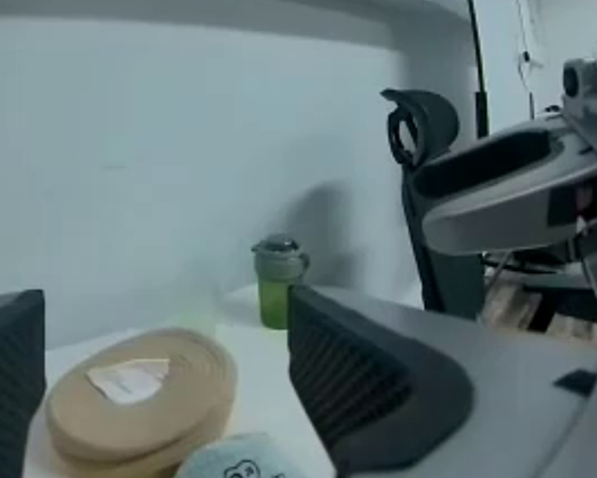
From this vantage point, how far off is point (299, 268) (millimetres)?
584 mm
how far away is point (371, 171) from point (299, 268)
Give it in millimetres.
691 mm
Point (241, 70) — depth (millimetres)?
703 mm
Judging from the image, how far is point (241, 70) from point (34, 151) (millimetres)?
487 mm
